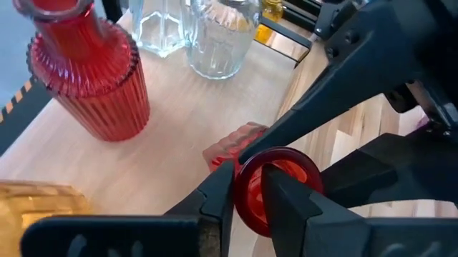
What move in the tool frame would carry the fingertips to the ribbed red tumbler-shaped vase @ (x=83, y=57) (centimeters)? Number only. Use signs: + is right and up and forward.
-8.6, 5.1, 2.7
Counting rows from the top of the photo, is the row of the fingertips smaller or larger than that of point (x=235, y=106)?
larger
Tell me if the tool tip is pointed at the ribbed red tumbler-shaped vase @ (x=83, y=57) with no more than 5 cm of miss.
no
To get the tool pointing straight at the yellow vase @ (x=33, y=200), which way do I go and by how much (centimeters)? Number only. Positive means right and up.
-11.3, -2.0
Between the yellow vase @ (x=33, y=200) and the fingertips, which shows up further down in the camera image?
the yellow vase @ (x=33, y=200)
